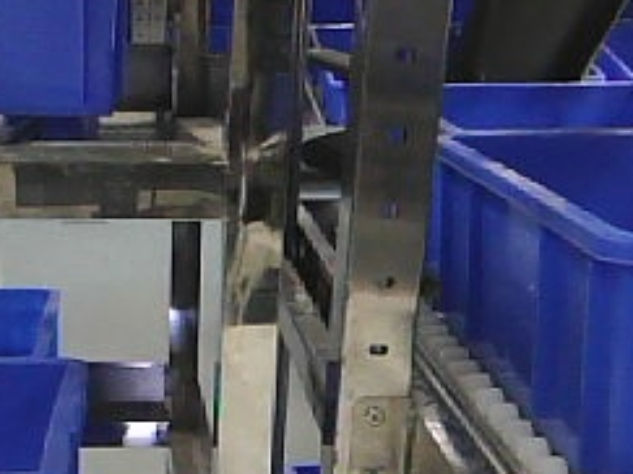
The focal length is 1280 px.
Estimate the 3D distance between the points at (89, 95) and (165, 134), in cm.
31.3
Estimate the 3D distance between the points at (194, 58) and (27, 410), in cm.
49.4
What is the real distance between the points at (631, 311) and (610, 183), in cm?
46.7
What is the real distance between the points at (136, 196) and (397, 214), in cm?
16.8
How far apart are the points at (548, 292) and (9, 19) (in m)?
0.56
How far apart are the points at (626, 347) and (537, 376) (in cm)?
13.3
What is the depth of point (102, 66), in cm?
116.9
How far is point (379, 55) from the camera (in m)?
0.77
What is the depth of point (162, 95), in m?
1.50
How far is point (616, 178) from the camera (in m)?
1.17
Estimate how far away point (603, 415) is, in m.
0.78
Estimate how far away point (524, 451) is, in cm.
88.5
